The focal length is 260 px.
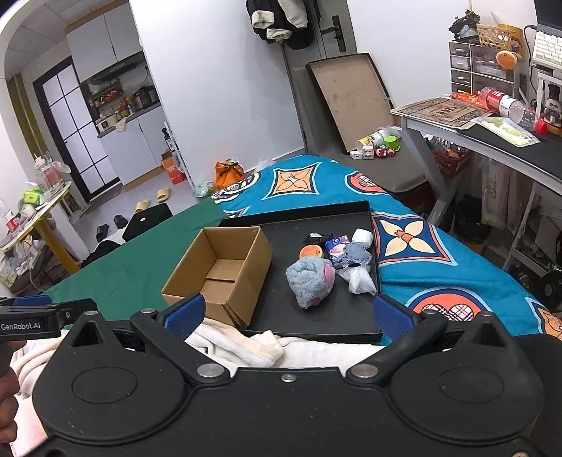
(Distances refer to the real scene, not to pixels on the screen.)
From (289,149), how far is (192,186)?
2.751ft

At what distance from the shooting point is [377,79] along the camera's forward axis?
1012mm

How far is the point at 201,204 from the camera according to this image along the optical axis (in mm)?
906

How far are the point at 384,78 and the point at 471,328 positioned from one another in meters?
1.237

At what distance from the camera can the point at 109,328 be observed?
2.61 inches

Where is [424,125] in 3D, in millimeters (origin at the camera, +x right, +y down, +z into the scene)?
(294, -230, 480)

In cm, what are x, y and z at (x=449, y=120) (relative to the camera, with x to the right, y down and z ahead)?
(34.4, -24.0, 44.9)

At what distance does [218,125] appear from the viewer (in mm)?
1682

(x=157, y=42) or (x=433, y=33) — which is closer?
(x=433, y=33)

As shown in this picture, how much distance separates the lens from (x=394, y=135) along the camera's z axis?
0.963 metres

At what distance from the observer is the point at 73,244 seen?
1534 millimetres

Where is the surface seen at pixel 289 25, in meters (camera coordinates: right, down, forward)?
(0.003, -1.108, 1.088)

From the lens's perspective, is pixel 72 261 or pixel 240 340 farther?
pixel 72 261

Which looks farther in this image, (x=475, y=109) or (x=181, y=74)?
(x=181, y=74)

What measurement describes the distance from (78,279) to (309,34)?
165.4 centimetres

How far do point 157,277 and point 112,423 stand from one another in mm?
712

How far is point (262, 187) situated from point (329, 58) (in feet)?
2.085

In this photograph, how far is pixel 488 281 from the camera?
0.388 meters

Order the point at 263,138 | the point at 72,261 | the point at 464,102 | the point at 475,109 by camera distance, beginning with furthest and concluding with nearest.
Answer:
the point at 263,138 → the point at 72,261 → the point at 464,102 → the point at 475,109

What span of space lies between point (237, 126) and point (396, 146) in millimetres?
1206

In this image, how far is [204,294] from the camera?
550 mm

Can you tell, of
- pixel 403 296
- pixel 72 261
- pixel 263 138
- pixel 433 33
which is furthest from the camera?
pixel 263 138

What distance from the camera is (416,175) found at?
768 mm
